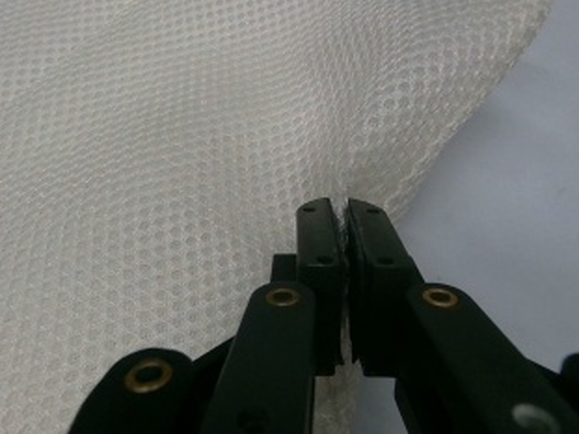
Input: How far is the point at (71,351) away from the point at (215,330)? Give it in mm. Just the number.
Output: 30
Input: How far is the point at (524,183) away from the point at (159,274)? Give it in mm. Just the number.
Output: 112
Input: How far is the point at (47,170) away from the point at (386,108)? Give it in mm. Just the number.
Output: 92
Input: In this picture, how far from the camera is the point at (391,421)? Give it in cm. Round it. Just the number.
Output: 9
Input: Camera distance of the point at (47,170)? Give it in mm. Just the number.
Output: 113
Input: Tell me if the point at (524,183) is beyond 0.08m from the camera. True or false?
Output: True
